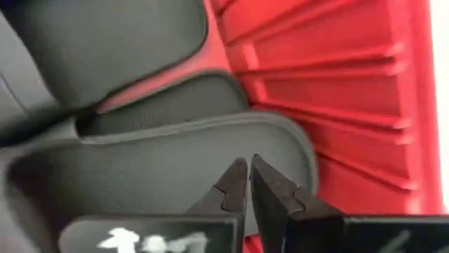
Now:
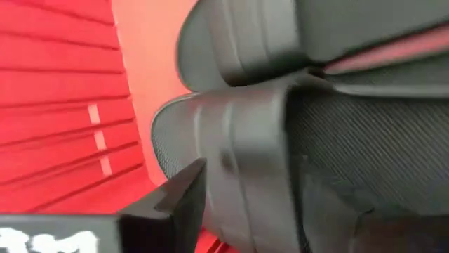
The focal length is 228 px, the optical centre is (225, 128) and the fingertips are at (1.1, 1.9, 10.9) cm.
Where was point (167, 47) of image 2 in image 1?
out of view
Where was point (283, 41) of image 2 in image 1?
[37, 100]
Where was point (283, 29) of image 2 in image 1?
[33, 90]
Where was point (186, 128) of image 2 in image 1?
out of view
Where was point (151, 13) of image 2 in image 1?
out of view
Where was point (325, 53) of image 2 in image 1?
[88, 98]
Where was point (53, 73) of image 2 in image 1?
out of view
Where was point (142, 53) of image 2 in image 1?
out of view
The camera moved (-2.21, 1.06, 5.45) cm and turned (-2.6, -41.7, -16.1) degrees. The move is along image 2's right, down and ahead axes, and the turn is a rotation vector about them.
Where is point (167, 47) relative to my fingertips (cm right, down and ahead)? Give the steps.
Same point in image 1: out of view, so can't triangulate
Estimated depth ≈ 26.3 cm
Right of the camera = (x - centre x) * depth / focal length = (167 - 225) * 26.3 / 228 = -6.7 cm
Down from the camera = (y - centre y) * depth / focal length = (47 - 128) * 26.3 / 228 = -9.3 cm
From the fingertips = (right, down, depth) - fingertips = (-6.7, -9.3, 26.3) - (1.1, 1.9, 10.9) = (-7.8, -11.2, 15.4) cm
Between the fingers? no
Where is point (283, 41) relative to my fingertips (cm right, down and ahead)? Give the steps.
Same point in image 1: (37, 100)
Lens distortion: small
Without the rotation = (37, 100) rotated by (2.6, 41.7, 16.1) degrees = (244, 77)
Parallax in x = 244 - 283 = -39 px
Pixels from centre = 244 - 225 = 19 px
Depth = (focal length * move right - pixels from centre * move ahead) / parallax = (228 * (-2.21) - 19 * 5.45) / (-39) = (-503.88 - 103.55) / (-39) = -607.43 / (-39) = 15.6 cm
Right of the camera = (x - centre x) * depth / focal length = (283 - 225) * 15.6 / 228 = 4.0 cm
Down from the camera = (y - centre y) * depth / focal length = (41 - 128) * 15.6 / 228 = -6.0 cm
From the fingertips = (right, down, depth) - fingertips = (4.0, -6.0, 15.6) - (1.1, 1.9, 10.9) = (2.9, -7.9, 4.7) cm
Between the fingers? no
